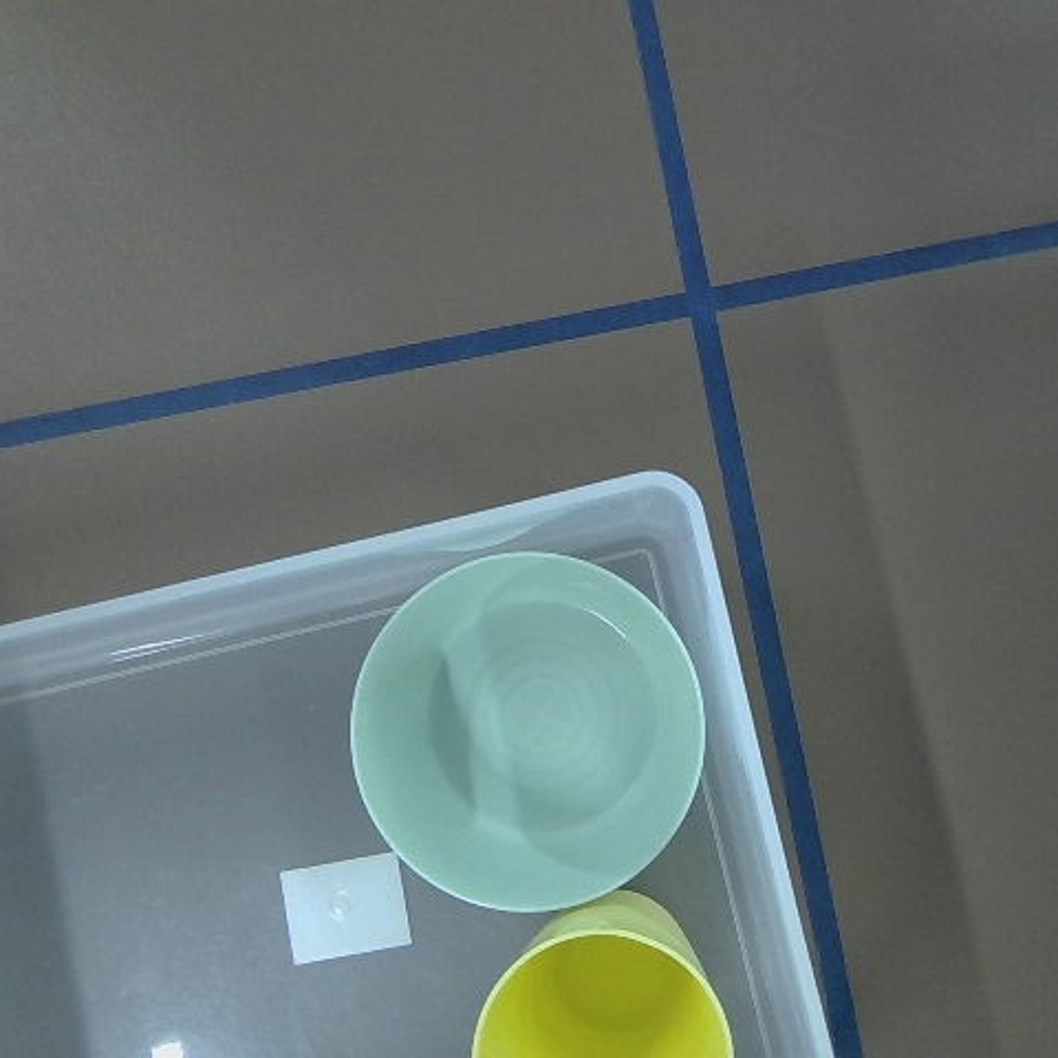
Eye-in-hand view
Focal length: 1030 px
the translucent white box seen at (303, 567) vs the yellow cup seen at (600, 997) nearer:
translucent white box
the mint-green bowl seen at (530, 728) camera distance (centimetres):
38.6
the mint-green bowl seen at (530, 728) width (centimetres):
12.2
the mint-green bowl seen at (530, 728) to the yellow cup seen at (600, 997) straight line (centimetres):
10.1
